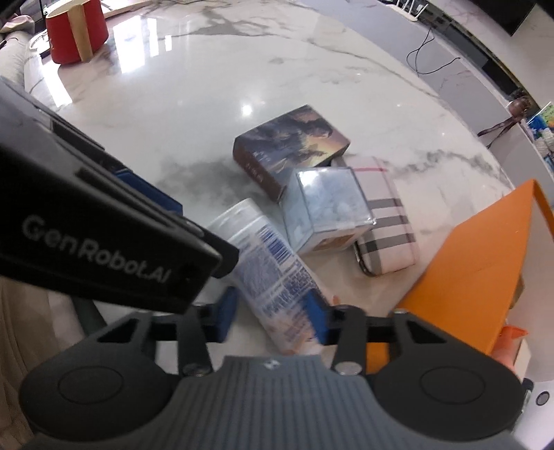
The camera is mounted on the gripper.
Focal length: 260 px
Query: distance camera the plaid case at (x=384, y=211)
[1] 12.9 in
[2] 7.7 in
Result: [2]
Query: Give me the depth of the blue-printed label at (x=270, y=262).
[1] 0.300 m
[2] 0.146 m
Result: [2]
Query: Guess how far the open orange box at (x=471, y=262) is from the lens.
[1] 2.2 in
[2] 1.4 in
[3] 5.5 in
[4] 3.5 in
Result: [3]
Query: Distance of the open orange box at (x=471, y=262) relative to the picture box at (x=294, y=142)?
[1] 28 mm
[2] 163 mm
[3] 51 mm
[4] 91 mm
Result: [2]
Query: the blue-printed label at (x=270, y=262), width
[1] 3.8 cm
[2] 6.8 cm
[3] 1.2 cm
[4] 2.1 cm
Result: [1]
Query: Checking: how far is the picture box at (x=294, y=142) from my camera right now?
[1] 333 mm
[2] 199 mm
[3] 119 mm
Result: [2]
